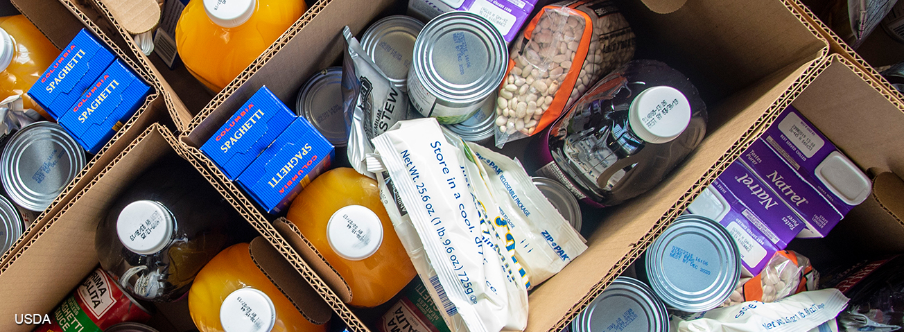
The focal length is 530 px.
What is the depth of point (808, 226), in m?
0.512
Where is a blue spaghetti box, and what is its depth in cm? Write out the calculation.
Position in the image: (287, 166)
Edge pixels: (253, 198), (319, 134)
Apparent size = sqrt((319 - 253)^2 + (198 - 134)^2) = 92 px
Actual size: about 7.1 cm
Depth = focal length * actual size / apparent size = 530 * 7.1 / 92 = 40.9 cm
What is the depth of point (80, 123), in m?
0.433
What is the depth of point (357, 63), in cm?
43.2
